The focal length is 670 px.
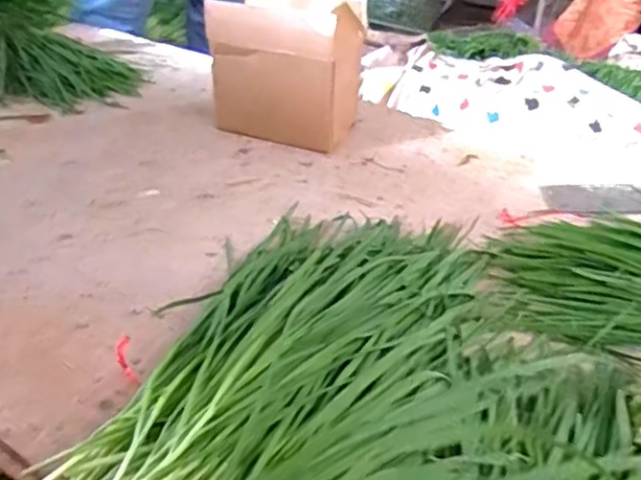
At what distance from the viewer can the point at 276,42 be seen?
40.97 inches

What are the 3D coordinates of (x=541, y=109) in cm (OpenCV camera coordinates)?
(52.5, -30.9, 157.8)

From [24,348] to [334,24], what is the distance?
626 millimetres

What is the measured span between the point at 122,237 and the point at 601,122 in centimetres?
113.4

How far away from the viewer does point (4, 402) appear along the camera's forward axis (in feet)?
2.14

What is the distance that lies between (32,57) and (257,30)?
56.4cm

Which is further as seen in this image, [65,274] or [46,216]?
[46,216]

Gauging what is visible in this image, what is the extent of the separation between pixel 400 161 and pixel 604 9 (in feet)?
4.91

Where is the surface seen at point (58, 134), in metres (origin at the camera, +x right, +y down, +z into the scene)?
(-0.450, -0.181, 1.151)

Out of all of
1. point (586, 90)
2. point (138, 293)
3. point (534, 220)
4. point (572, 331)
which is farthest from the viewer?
point (586, 90)

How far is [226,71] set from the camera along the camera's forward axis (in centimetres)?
111.0

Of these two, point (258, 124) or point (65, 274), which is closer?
point (65, 274)

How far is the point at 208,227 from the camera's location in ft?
3.00

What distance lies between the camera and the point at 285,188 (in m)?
1.00

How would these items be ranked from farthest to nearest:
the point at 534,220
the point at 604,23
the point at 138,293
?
the point at 604,23, the point at 534,220, the point at 138,293

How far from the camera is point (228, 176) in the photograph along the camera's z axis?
102.6 cm

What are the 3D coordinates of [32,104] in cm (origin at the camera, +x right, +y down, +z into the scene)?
(-54.3, -25.4, 125.8)

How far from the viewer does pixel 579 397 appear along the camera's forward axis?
63.5cm

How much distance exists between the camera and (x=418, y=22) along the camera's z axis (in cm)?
272.7

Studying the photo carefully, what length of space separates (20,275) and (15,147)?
36.1cm

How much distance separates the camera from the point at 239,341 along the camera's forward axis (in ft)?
2.06

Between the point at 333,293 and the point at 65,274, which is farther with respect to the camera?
the point at 65,274

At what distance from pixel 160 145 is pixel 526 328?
0.68 m
